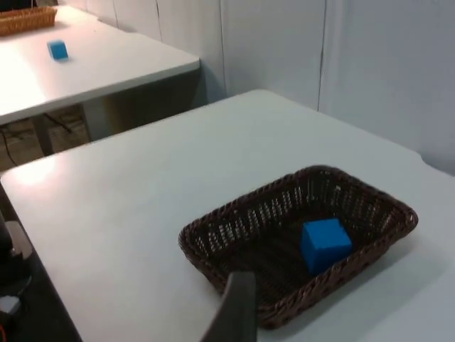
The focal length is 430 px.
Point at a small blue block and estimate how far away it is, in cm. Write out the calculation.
Position in the image: (325, 245)
Edges: (301, 252), (346, 233)
Apparent size = √((346 − 301)² + (252 − 233)²) = 49 px
Real size ≈ 6.8 cm
Depth = focal length × real size / apparent size = 430 × 6.8 / 49 = 59.7 cm
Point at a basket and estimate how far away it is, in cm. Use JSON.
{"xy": [250, 234], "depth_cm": 64.8}
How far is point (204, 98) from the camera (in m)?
1.472
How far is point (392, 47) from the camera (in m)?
0.821
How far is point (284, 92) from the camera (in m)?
1.126
